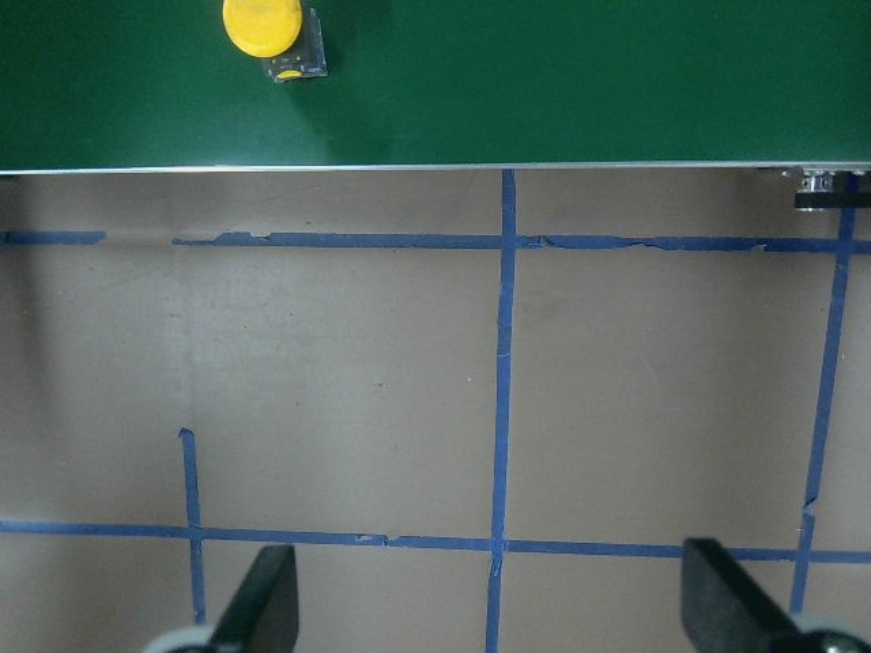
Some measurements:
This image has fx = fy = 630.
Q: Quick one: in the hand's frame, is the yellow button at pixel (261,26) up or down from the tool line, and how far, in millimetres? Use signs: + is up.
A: 195
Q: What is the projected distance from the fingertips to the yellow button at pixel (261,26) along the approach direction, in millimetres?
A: 194
